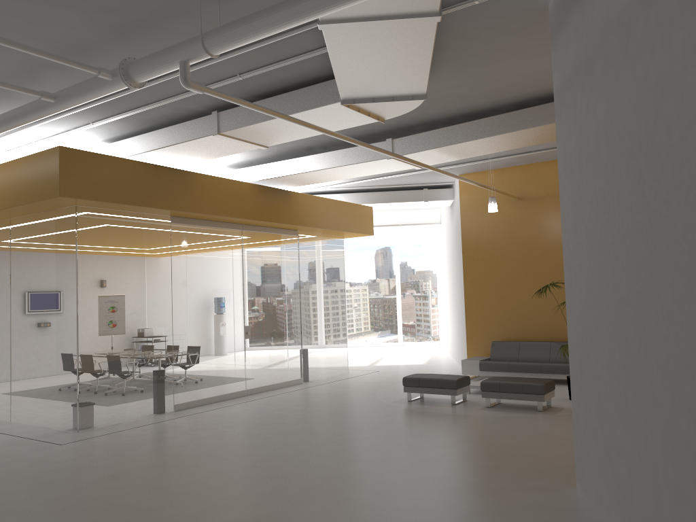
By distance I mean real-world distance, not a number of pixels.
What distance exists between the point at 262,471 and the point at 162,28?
15.1ft

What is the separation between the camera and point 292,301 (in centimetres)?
1278

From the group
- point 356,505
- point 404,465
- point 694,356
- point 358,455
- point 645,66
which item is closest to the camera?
point 694,356

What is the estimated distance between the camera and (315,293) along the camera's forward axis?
1342cm

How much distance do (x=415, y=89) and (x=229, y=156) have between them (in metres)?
5.37

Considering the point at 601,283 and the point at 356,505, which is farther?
the point at 356,505

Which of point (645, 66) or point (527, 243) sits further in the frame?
point (527, 243)

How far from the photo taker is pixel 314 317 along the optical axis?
13344mm

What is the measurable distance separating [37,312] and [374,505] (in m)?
6.62

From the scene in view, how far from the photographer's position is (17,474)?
258 inches

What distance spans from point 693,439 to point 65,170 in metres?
7.87

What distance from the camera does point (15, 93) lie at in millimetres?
7567

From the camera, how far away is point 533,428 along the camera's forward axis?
7.87 m

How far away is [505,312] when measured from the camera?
13056 mm

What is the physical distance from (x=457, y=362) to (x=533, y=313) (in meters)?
3.49

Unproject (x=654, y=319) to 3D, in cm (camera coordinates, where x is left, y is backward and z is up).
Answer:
(-187, -367, -35)

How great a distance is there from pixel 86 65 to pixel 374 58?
9.03 feet

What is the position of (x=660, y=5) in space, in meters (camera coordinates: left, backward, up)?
(-1.77, -3.42, 1.45)

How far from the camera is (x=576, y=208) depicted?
16.9ft

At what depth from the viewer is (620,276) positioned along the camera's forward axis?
419 cm

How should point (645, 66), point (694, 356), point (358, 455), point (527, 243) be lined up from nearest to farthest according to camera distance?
point (694, 356)
point (645, 66)
point (358, 455)
point (527, 243)

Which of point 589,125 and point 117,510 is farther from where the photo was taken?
point 117,510

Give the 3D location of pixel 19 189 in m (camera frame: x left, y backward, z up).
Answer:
(4.75, -8.71, 1.03)
